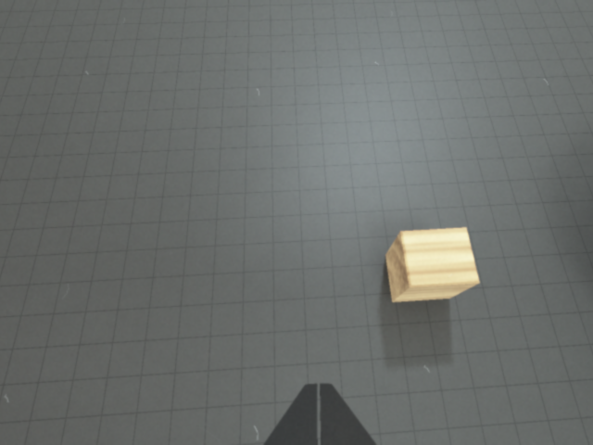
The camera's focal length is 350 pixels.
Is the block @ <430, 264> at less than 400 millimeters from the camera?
yes

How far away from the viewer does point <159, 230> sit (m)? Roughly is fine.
around 0.23 meters

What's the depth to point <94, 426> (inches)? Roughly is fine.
around 7 inches

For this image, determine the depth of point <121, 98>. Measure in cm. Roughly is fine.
around 27 centimeters

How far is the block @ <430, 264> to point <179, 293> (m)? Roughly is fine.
around 0.14 meters

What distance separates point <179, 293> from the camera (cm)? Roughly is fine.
around 21 centimeters

